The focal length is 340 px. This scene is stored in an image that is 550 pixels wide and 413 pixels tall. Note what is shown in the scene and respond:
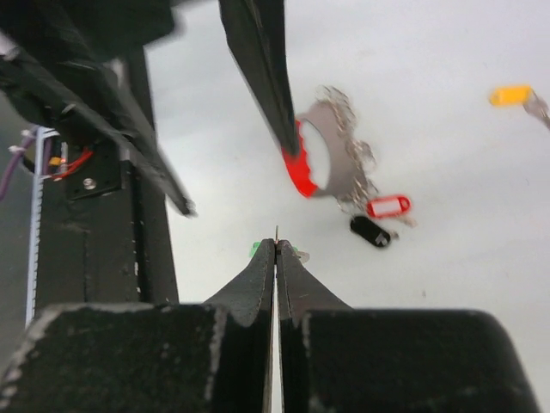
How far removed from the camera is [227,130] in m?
0.443

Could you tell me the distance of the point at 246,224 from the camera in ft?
1.268

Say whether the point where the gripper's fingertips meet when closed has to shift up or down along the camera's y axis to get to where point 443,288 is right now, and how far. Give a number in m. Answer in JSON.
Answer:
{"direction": "down", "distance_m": 0.064}

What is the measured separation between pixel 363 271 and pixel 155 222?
0.248 metres

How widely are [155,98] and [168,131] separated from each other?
2.57 inches

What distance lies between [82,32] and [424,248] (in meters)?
0.341

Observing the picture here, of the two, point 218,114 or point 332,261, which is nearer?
point 332,261

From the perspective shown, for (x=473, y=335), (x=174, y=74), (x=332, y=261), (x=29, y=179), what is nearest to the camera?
(x=473, y=335)

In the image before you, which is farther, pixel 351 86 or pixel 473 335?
pixel 351 86

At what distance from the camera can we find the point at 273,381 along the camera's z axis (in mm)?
112

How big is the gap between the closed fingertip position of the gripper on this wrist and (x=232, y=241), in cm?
23.7

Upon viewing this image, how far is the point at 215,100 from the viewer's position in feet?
1.528

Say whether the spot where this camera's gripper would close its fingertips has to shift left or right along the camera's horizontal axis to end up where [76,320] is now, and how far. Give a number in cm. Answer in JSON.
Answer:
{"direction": "left", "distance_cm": 1.9}

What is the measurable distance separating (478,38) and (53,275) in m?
0.626

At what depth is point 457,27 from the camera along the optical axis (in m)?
0.476

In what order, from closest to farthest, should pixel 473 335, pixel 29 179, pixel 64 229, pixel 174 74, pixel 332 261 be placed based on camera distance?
pixel 473 335 < pixel 332 261 < pixel 64 229 < pixel 29 179 < pixel 174 74

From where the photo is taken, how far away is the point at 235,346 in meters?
0.044

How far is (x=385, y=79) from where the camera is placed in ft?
1.477

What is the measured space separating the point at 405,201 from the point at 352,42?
0.849 ft

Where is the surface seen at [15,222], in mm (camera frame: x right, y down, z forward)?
(-329, 17, 416)

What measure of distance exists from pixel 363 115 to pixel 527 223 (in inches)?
8.68

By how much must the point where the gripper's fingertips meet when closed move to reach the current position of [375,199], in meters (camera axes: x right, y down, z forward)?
(0.111, -0.028, 0.231)

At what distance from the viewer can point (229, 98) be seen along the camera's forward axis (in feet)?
1.523

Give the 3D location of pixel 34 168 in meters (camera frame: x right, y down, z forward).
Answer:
(-0.329, -0.055, 0.447)

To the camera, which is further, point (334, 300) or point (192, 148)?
point (192, 148)

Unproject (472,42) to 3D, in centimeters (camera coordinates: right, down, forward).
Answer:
(26.9, -23.1, 46.1)

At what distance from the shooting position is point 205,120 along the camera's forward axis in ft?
1.488
